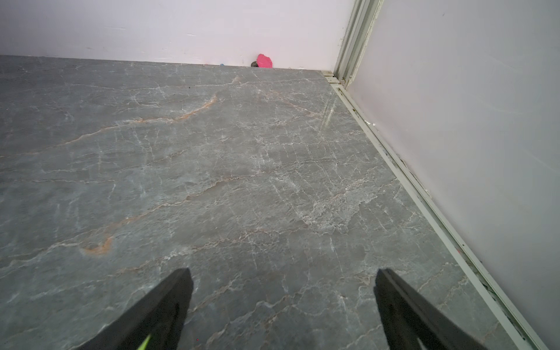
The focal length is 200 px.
I'm trying to figure out if the surface at (73, 145) or the surface at (57, 338) is closer to the camera. Which?
a. the surface at (73, 145) b. the surface at (57, 338)
=> b
Distance from the surface at (57, 338) to the surface at (484, 145)?
a. 23.9 cm b. 72.7 cm c. 41.7 cm d. 126.9 cm
=> c
Tell me how far into the scene the surface at (124, 197) sits, measured from the camera.
a. 26.1 cm b. 8.5 cm c. 18.0 cm d. 12.3 cm
=> c
Give me the direct distance from the surface at (73, 145) to the surface at (248, 31).
a. 51.7 cm b. 30.0 cm
=> b
Camera distance of the surface at (310, 199)?
a. 5.7 cm b. 21.2 cm c. 8.9 cm d. 13.7 cm
=> b
